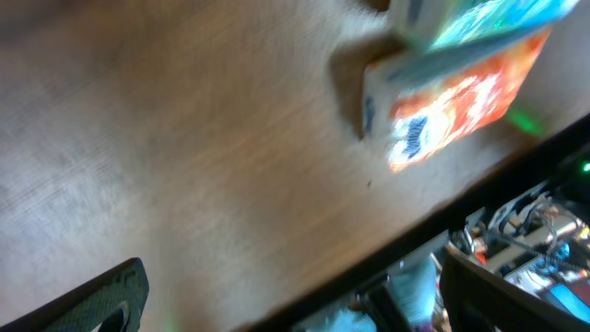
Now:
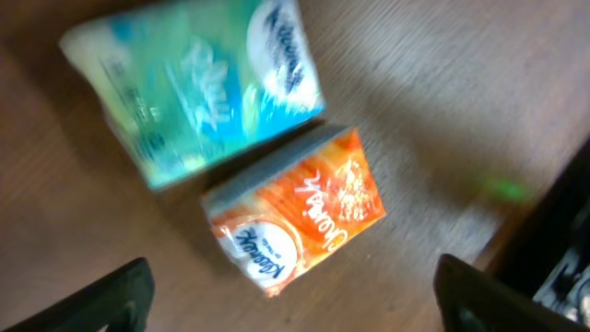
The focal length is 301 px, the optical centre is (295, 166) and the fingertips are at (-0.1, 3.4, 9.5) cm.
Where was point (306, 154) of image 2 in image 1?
[501, 49]
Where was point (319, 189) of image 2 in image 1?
[491, 87]
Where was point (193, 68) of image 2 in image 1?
out of view
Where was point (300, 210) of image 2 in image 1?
[467, 105]
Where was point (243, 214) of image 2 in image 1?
[427, 100]
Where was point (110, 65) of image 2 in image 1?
out of view
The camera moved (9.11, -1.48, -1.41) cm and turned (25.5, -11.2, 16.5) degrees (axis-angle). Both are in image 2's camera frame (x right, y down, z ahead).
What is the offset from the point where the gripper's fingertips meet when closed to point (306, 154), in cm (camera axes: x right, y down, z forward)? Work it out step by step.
Match in image 1: (501, 49)
Lens distortion: small
With the camera's turn undone = (501, 49) rotated by (-25.5, 11.2, -16.5) degrees = (542, 118)
Shift in x = 542 - 306 = 236 px
Pixels from centre = 542 - 295 = 247 px
Depth = (focal length * move right - pixels from centre * move ahead) / shift = (301 * 9.11 - 247 * (-1.41)) / 236 = (2742.11 - (-348.27)) / 236 = 3090.38 / 236 = 13.1 cm
Right of the camera = (x - centre x) * depth / focal length = (306 - 295) * 13.1 / 301 = 0.5 cm
Down from the camera = (y - centre y) * depth / focal length = (154 - 166) * 13.1 / 301 = -0.5 cm
From the fingertips = (right, down, depth) - fingertips = (0.5, -0.5, 13.1) - (-0.1, 3.4, 9.5) = (0.6, -3.9, 3.6) cm
Between the fingers? no
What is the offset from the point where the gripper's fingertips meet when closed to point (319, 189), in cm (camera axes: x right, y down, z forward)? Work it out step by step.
Match in image 1: (491, 87)
Lens distortion: small
With the camera's turn undone = (491, 87) rotated by (-25.5, 11.2, -16.5) degrees = (556, 154)
Shift in x = 556 - 319 = 237 px
Pixels from centre = 556 - 295 = 261 px
Depth = (focal length * move right - pixels from centre * move ahead) / shift = (301 * 9.11 - 261 * (-1.41)) / 237 = (2742.11 - (-368.01)) / 237 = 3110.12 / 237 = 13.1 cm
Right of the camera = (x - centre x) * depth / focal length = (319 - 295) * 13.1 / 301 = 1.0 cm
Down from the camera = (y - centre y) * depth / focal length = (189 - 166) * 13.1 / 301 = 1.0 cm
From the fingertips = (right, down, depth) - fingertips = (1.0, 1.0, 13.1) - (-0.1, 3.4, 9.5) = (1.1, -2.4, 3.6) cm
Between the fingers? no
